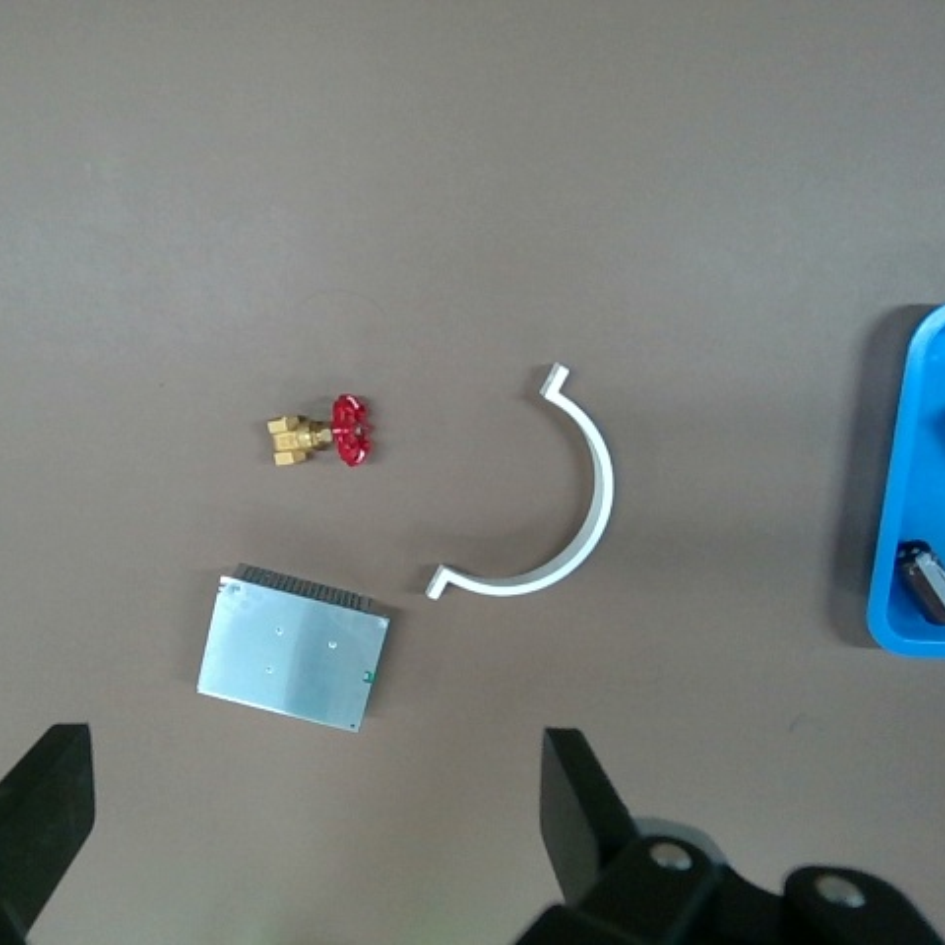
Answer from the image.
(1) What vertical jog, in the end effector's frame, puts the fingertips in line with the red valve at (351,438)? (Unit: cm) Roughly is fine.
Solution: 6 centimetres up
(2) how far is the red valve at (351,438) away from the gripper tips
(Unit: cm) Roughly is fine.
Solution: about 39 centimetres
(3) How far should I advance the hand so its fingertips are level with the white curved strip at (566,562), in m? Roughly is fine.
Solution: about 0.41 metres
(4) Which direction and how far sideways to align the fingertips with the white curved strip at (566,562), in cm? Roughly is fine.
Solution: 16 centimetres to the right
